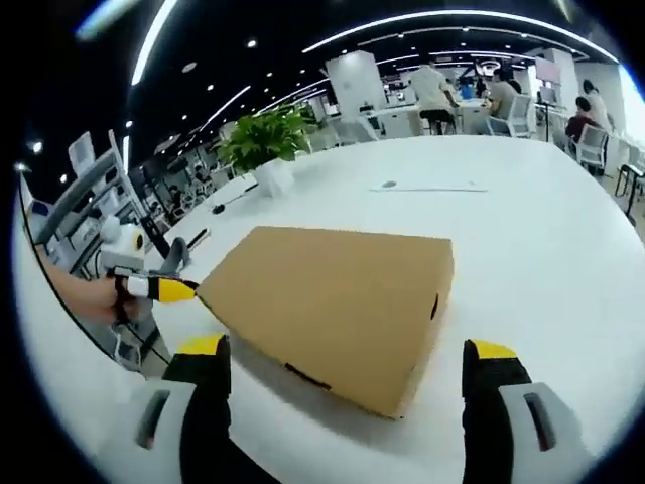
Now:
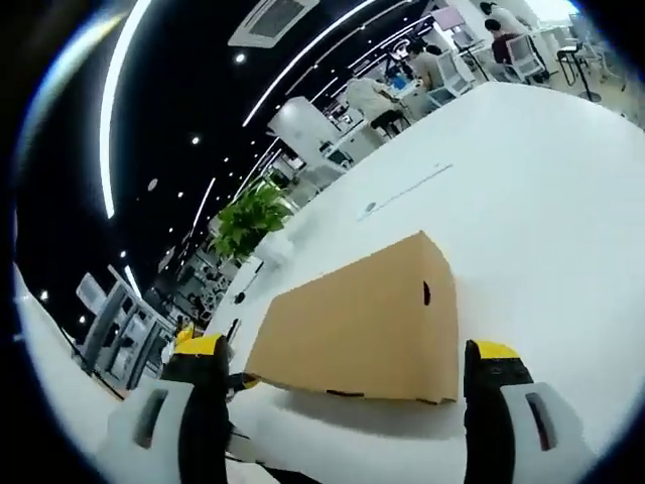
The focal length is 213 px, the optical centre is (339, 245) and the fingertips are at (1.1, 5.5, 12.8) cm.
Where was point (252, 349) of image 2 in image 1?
[213, 271]
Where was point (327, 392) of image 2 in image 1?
[284, 365]
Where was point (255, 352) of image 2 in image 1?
[214, 275]
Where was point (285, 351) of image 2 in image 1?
[250, 292]
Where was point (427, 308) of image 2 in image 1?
[430, 323]
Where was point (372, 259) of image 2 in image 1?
[385, 240]
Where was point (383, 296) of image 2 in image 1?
[389, 287]
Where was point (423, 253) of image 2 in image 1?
[445, 263]
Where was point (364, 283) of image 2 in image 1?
[370, 261]
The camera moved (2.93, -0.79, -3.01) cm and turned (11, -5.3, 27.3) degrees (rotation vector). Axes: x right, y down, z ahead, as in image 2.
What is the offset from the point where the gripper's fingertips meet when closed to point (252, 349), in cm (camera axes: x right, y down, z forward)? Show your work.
In image 1: (213, 271)
Lens distortion: too large to triangulate
Depth by eye: about 29.9 cm
Right of the camera: about -14.2 cm
Down from the camera: about 17.0 cm
Offset = (right, down, depth) - fingertips = (-14.2, 17.0, 29.9) - (1.1, 5.5, 12.8) = (-15.3, 11.5, 17.1) cm
Would the fingertips close on that exact spot? no
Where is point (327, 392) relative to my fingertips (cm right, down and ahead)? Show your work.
In image 1: (284, 365)
Lens distortion: noticeable, but triangulation still works here
Corrected for the turn = (284, 365) rotated by (-11, 5.3, -27.3) degrees = (377, 433)
Disparity in x = 377 - 327 = 50 px
Pixels from centre = 377 - 339 = 38 px
Depth = (focal length * move right - pixels from centre * move ahead) / disparity = (213 * 2.93 - 38 * (-3.01)) / 50 = (624.09 - (-114.38)) / 50 = 738.47 / 50 = 14.8 cm
Right of the camera: about -1.0 cm
Down from the camera: about 12.4 cm
Offset = (right, down, depth) - fingertips = (-1.0, 12.4, 14.8) - (1.1, 5.5, 12.8) = (-2.1, 6.9, 2.0) cm
Would the fingertips close on that exact spot? no
